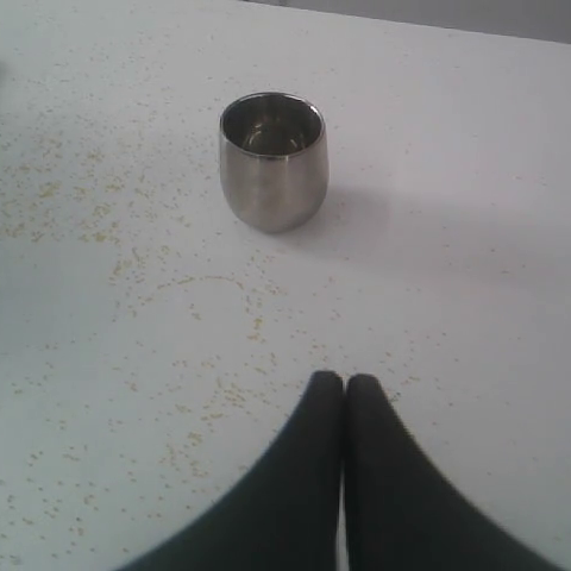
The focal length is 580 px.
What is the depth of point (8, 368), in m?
0.337
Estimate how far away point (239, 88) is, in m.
0.520
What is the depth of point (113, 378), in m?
0.337
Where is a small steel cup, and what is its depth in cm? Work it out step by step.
Pixel: (273, 143)
Endpoints: (269, 93), (278, 231)
Apparent size = √((278 − 269)² + (231 − 93)²) = 138 px
True size ≈ 9.2 cm
Depth = focal length × true size ÷ apparent size = 580 × 9.2 ÷ 138 = 38.7 cm
